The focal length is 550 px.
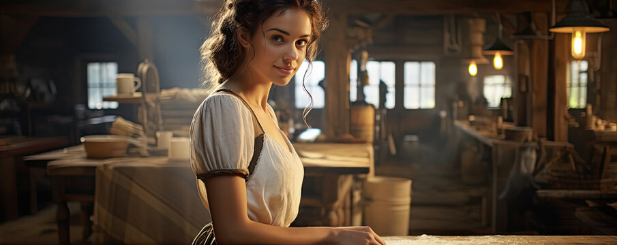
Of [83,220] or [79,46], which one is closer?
[83,220]

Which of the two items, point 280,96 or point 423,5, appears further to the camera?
point 280,96

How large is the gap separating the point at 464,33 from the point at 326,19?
7.18 m

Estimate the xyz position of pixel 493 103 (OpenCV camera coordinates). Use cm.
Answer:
(444, -45, 1329)

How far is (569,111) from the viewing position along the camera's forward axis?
31.9 feet

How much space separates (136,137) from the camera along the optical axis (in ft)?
15.4

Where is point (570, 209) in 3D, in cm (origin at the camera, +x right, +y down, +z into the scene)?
(217, 72, 457)

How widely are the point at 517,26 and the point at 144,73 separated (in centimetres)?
386

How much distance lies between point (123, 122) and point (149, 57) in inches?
42.1

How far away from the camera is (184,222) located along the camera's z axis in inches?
163

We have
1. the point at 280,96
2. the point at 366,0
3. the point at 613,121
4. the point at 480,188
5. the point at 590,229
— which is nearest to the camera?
the point at 590,229

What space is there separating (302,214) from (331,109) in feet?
3.77

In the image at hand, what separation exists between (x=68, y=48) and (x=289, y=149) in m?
10.3

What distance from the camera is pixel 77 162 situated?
4.21m

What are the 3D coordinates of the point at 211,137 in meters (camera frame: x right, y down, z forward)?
(-0.21, 0.03, 1.21)

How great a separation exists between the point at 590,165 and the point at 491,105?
8503 mm

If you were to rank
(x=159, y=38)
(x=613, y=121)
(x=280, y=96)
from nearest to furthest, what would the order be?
1. (x=613, y=121)
2. (x=159, y=38)
3. (x=280, y=96)

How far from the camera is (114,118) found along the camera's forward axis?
10383 mm

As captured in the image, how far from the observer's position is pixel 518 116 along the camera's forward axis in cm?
631

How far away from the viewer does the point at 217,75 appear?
1508mm

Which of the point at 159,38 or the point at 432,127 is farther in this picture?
the point at 432,127

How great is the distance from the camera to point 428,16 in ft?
41.2

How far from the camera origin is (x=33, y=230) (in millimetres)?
5441
